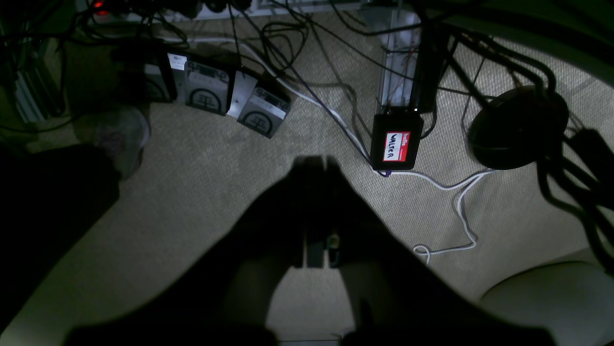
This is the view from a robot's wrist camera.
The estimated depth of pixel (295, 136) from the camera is 0.493 m.
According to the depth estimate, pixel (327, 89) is 0.450 m from the camera.
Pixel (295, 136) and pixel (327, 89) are 0.104 m apart.
